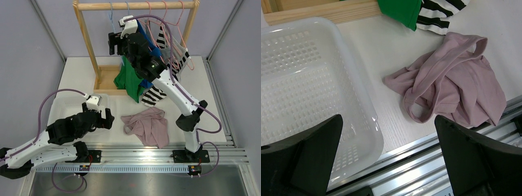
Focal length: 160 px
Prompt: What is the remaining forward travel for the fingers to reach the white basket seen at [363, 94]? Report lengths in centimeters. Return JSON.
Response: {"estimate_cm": 9.5}

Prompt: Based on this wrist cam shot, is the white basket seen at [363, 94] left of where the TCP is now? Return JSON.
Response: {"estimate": true}

